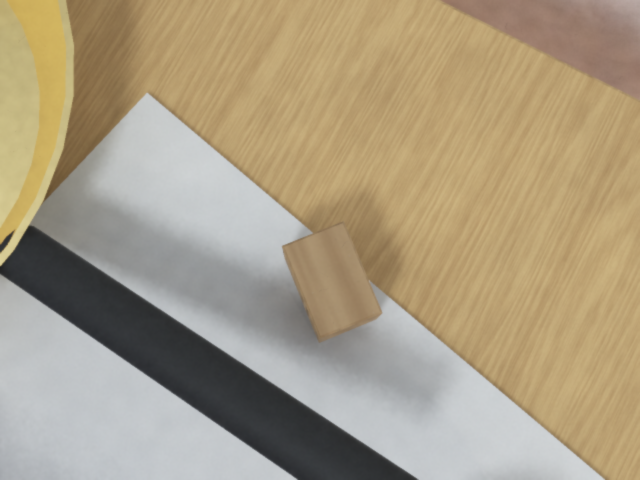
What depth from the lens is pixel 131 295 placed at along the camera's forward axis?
0.947 feet

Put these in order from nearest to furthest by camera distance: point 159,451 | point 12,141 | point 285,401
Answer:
point 285,401, point 159,451, point 12,141

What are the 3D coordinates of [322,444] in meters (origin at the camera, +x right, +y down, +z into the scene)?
(0.001, 0.066, 0.259)

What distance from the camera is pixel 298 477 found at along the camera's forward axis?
263mm

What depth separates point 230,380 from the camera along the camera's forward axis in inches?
10.63

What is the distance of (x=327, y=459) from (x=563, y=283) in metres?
0.14

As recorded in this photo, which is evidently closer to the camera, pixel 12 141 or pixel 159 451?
pixel 159 451

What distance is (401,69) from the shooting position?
13.98 inches

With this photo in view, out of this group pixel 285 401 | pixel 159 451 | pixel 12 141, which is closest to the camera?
pixel 285 401

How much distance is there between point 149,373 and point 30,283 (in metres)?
0.06

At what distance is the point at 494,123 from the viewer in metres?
0.35

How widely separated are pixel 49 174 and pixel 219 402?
0.356 feet

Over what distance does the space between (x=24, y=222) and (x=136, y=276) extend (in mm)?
56

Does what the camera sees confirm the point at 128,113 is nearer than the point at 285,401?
No

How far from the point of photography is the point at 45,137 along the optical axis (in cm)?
32.5

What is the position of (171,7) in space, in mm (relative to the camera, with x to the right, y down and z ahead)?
(-67, -105, 359)

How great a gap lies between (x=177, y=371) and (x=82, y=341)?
76 millimetres

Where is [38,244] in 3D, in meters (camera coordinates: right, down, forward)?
(-0.104, 0.002, 0.296)

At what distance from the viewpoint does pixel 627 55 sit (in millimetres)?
548

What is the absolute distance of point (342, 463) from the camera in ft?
0.84

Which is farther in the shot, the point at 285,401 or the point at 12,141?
the point at 12,141

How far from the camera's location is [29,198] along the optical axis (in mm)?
311
